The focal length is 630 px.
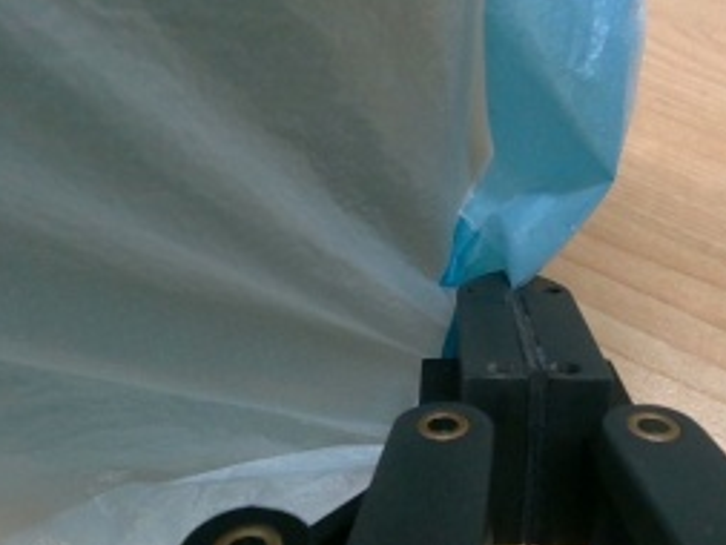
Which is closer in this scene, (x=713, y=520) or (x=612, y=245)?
(x=713, y=520)

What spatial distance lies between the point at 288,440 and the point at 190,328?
0.133ft

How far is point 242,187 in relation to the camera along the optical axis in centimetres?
16.5

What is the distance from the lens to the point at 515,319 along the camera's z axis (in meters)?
0.095

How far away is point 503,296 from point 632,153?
106mm

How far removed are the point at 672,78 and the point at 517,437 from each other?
0.174 m

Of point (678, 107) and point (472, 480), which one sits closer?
point (472, 480)

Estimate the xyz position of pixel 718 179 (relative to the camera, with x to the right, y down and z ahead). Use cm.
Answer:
(10.5, -2.8, 17.2)

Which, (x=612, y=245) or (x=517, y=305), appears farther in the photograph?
(x=612, y=245)

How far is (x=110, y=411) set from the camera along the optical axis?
0.178 meters

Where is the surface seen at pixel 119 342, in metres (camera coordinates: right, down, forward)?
(-0.066, 0.019, 0.181)

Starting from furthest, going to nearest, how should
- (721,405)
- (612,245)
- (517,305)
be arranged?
(612,245) → (721,405) → (517,305)

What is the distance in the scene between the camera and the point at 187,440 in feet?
0.568

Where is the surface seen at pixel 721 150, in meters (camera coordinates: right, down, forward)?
(0.109, -0.038, 0.178)

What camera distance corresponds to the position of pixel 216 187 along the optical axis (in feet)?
0.543

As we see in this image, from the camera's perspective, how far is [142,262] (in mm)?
175

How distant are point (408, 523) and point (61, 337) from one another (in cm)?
15.2

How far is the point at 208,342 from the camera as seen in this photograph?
0.177 meters

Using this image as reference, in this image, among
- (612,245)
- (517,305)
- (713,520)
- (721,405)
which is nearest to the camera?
(713,520)

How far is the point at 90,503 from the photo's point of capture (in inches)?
6.79

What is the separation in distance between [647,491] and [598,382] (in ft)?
0.062

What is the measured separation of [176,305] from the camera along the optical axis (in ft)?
0.584

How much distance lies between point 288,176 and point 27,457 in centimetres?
10.1
